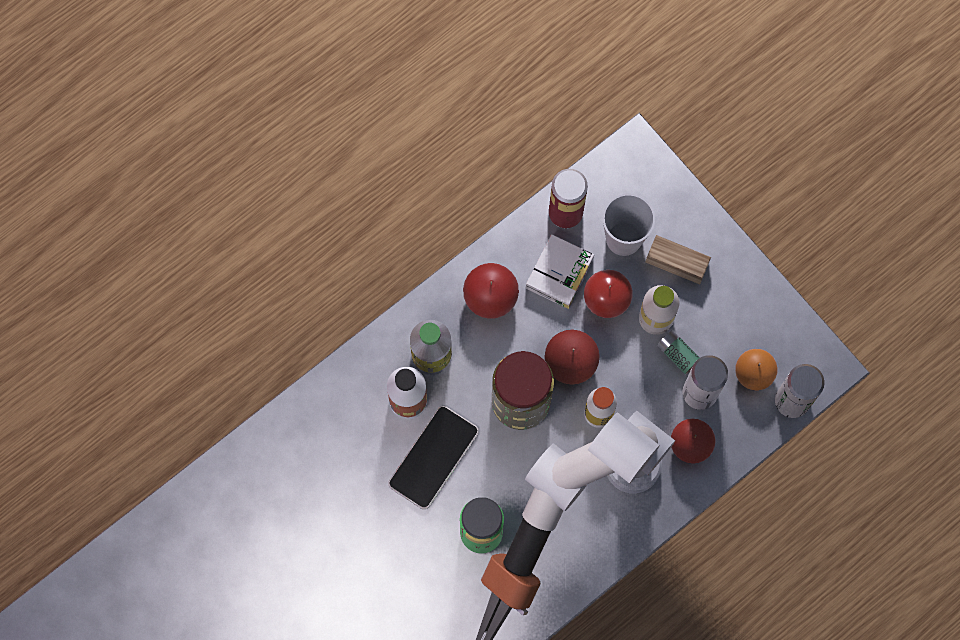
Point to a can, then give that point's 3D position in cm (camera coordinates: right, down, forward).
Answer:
(567,198), at (12.8, -17.8, 299.1)

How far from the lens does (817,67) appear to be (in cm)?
382.9

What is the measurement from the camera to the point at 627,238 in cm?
311.2

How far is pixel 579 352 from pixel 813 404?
1.199 ft

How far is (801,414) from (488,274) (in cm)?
50.8

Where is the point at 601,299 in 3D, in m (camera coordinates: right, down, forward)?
(0.180, -0.030, 3.027)

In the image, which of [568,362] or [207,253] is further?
[207,253]

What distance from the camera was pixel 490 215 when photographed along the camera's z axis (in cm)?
375.3

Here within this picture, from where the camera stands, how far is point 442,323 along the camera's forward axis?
9.784ft

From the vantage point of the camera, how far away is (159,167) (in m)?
3.77

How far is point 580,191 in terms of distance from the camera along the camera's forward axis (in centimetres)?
299.4

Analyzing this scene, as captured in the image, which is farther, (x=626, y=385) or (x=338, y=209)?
(x=338, y=209)

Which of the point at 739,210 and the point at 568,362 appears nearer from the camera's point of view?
the point at 568,362

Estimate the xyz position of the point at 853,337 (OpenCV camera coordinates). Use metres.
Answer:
(0.676, 0.032, 3.698)

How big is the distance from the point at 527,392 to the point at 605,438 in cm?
34.2

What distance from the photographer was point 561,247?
121.46 inches

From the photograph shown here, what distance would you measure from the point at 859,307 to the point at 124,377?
4.379 feet

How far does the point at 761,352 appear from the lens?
9.910ft
